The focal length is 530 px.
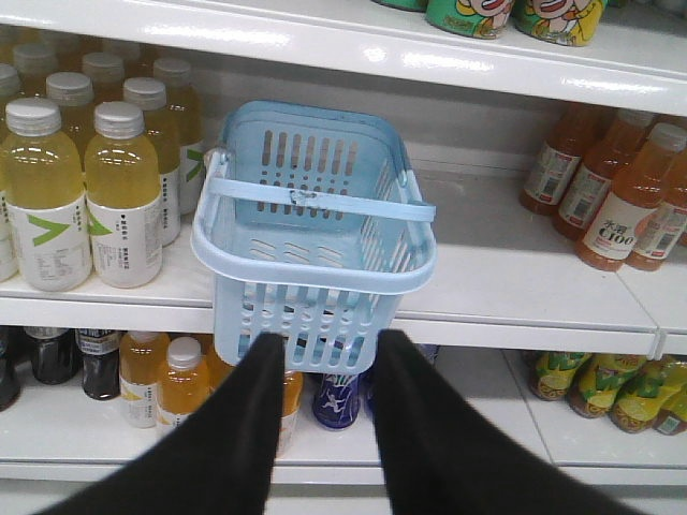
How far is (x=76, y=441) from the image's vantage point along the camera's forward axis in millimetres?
722

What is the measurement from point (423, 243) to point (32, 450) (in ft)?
1.972

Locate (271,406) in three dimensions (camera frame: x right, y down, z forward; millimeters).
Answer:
(-11, 32, 101)

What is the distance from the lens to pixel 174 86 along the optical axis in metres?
0.571

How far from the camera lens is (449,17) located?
16.50 inches

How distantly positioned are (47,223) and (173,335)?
0.289 meters

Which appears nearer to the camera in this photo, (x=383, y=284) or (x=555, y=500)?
(x=555, y=500)

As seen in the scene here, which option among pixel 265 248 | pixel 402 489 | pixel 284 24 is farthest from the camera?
pixel 265 248

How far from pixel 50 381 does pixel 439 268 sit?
0.581 metres

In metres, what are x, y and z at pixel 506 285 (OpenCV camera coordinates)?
(0.221, 0.062, 0.667)

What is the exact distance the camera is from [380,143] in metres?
0.603

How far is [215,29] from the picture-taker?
382 mm

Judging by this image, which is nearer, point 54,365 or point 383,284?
point 383,284

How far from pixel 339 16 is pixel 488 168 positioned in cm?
55.0

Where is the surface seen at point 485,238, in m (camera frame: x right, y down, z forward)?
(0.219, 0.003, 0.746)

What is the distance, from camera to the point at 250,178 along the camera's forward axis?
2.086ft

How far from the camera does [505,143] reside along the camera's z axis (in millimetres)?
871

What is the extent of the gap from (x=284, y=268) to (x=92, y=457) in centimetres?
50.0

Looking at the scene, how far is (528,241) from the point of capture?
756 mm

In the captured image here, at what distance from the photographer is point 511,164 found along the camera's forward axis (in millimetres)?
895

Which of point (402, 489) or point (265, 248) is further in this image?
point (265, 248)

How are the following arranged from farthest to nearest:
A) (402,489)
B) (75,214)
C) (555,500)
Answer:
(75,214) > (402,489) > (555,500)
